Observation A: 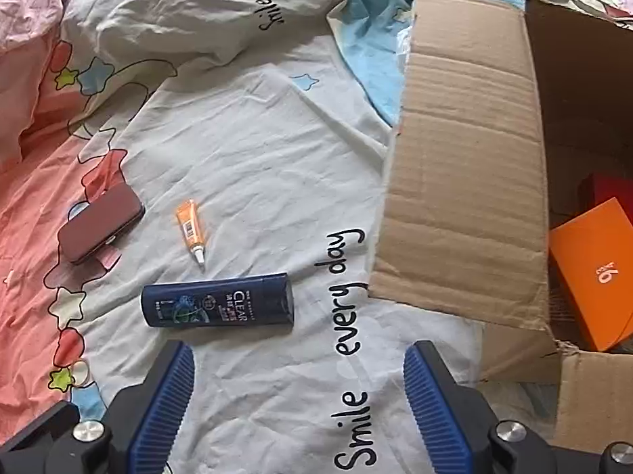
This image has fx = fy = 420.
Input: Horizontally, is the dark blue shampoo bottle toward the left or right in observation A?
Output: left
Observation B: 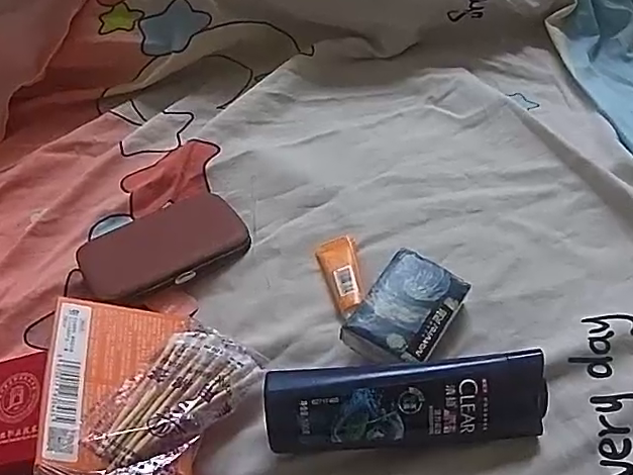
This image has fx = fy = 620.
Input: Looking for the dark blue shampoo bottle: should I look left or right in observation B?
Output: right
